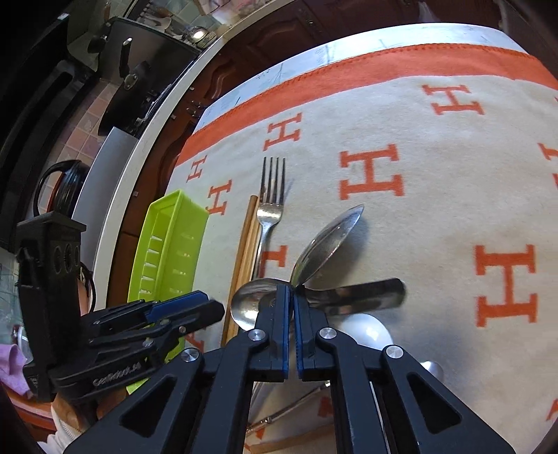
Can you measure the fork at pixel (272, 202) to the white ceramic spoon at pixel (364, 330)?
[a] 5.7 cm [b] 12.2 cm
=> b
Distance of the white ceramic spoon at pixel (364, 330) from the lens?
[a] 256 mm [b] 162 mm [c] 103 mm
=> c
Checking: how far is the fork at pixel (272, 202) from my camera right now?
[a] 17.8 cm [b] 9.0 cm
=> a
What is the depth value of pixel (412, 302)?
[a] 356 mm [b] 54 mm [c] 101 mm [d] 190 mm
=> c
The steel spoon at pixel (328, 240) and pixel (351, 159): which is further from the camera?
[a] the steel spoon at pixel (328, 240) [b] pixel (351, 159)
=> b
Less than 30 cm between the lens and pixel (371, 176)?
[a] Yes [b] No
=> a
